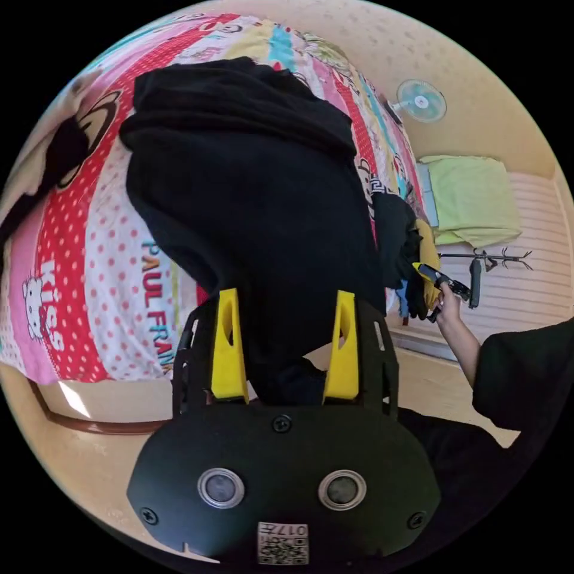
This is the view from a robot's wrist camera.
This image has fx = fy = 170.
Is it the case that the point at (387, 253) is closer to the camera than the point at (416, 360)? True or false? Answer: True.
Is it the case that the point at (387, 238) is closer to the camera than the point at (423, 224)? True or false? Answer: True.
Is it the case that the point at (159, 348) is closer to the camera than the point at (366, 183)? True or false? Answer: True.
How far does the camera sit from the point at (411, 213)? Roughly is fine. Tell me briefly. Answer: Roughly 48cm.
Estimate, in the real 3D scene, the distance from the point at (411, 213) to the point at (416, 360). Roughly is fine. Tell me briefly. Answer: Somewhere around 179cm.
Calculate the distance from the point at (423, 224) to the point at (387, 253). Roughly is fine. Tell me briefly. Answer: Around 35cm, point to point.
If I drew a straight line from the point at (387, 238) to the point at (366, 183), how long would it be? Roughly is fine. Tell me briefly. Answer: That's roughly 19cm.
